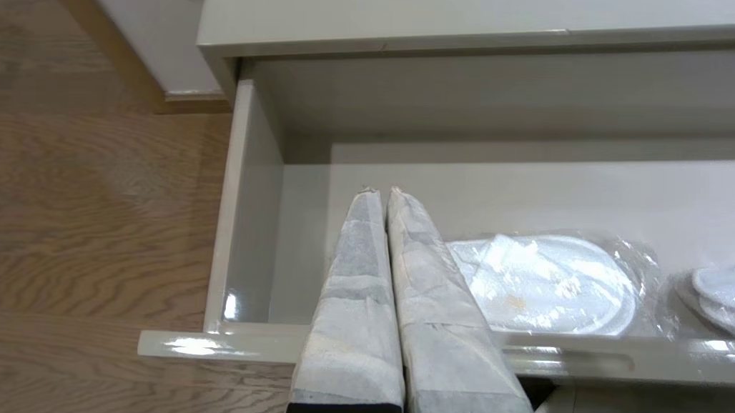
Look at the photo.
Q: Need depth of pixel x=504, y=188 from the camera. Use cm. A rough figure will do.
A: 58
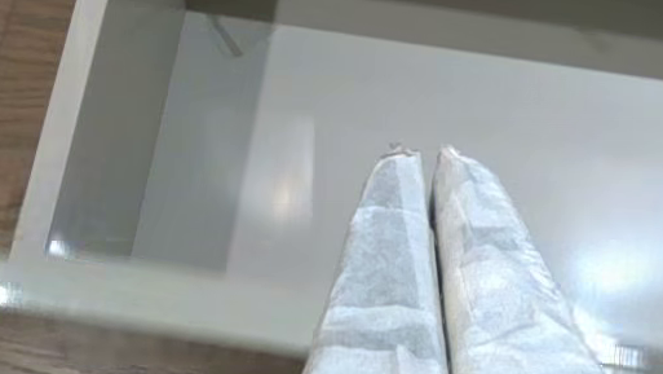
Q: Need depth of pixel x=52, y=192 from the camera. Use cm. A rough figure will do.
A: 39
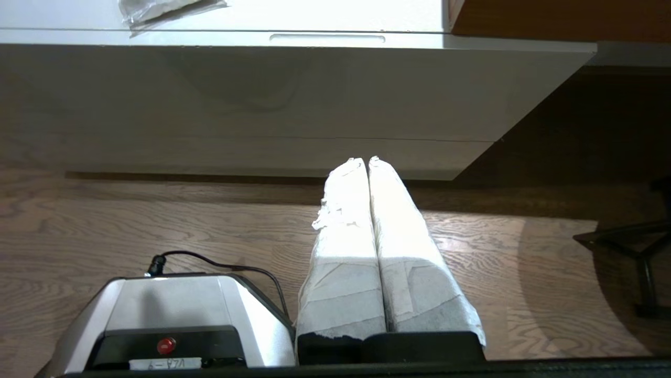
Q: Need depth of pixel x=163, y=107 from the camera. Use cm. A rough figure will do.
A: 48
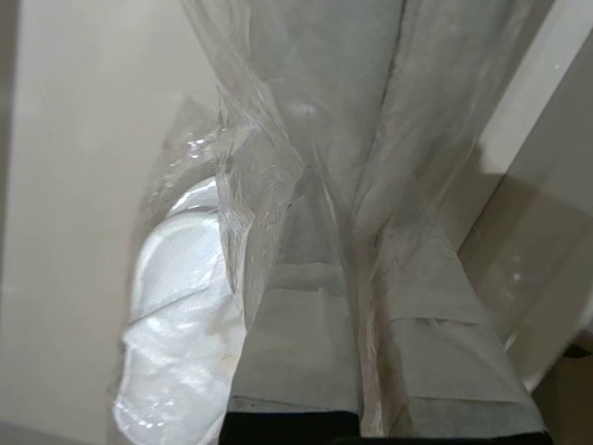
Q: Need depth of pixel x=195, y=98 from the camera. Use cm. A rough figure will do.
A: 35
